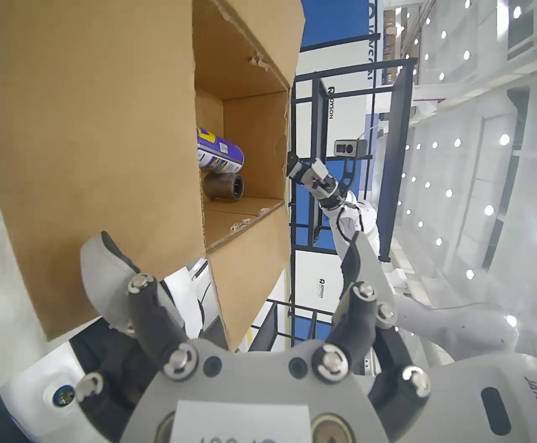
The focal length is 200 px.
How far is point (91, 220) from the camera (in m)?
0.104
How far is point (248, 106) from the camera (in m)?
0.424
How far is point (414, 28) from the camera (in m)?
3.829
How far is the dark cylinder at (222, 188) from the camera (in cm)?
40.0
